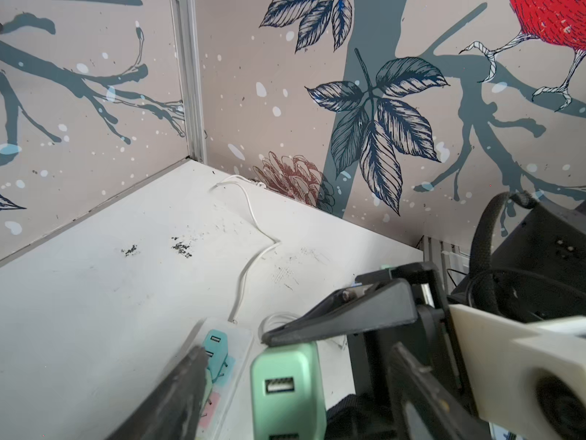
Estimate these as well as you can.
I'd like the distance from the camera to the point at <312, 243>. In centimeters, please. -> 57.5 centimeters
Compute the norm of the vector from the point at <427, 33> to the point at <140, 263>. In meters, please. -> 0.652 meters
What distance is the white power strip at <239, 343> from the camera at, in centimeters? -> 36.1 centimeters
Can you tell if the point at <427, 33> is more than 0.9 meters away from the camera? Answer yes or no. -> no
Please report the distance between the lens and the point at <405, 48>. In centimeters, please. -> 44.9 centimeters
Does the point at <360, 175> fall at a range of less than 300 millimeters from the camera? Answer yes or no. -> no
